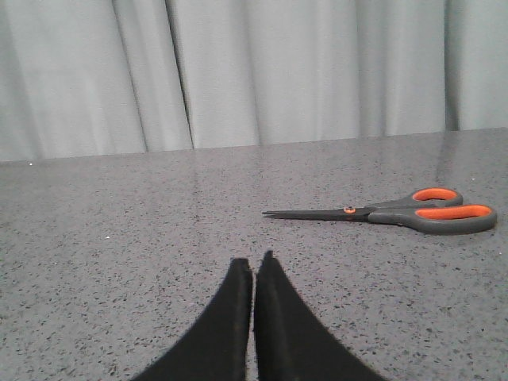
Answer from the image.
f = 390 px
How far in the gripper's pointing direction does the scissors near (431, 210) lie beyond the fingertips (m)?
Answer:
Estimated 0.211 m.
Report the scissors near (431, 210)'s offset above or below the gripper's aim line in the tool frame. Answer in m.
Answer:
It's 0.078 m down.
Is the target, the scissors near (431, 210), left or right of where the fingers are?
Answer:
The answer is right.
